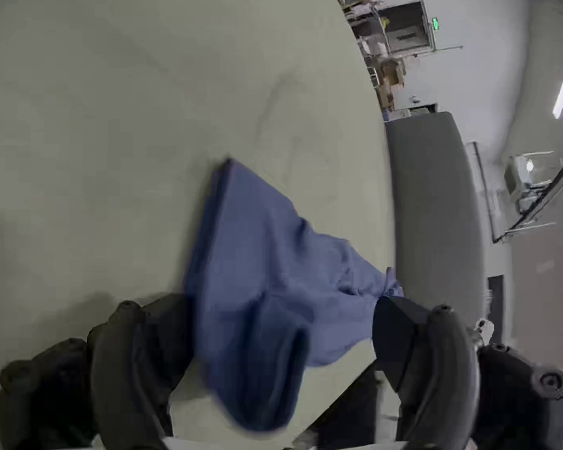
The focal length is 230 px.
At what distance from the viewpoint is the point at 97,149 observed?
76mm

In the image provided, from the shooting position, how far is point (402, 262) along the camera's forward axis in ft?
3.531

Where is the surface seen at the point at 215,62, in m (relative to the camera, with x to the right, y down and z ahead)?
(-0.050, -0.119, 0.135)

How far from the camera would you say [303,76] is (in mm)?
259

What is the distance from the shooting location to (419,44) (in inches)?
160.30

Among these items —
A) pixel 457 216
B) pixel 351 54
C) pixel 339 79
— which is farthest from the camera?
pixel 457 216

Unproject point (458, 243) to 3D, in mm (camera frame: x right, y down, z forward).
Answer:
(893, 121, 928)

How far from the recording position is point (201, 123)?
129 mm

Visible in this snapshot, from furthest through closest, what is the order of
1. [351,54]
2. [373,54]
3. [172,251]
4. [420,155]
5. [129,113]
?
1. [373,54]
2. [420,155]
3. [351,54]
4. [172,251]
5. [129,113]

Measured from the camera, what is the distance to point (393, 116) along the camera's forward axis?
167.53 inches

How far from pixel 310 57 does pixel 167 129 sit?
29.1 centimetres

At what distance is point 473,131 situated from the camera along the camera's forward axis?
633.4cm

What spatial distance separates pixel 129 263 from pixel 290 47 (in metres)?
0.294

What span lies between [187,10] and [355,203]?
40.2 centimetres

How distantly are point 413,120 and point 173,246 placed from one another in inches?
65.96

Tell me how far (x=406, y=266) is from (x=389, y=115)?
4.567m

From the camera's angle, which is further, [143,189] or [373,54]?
[373,54]

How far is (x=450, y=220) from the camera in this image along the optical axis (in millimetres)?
985

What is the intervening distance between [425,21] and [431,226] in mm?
6181

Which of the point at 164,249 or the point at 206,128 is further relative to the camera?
the point at 206,128

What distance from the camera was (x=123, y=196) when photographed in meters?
0.092

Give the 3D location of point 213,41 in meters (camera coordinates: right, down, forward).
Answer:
(-0.054, -0.138, 0.130)

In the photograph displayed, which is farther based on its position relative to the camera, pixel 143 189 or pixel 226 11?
pixel 226 11
